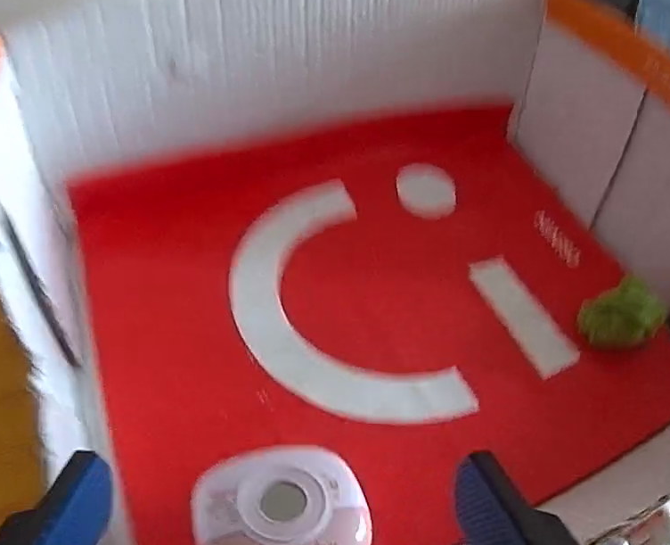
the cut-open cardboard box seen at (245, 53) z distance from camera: 0.237 metres
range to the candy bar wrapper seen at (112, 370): not in view
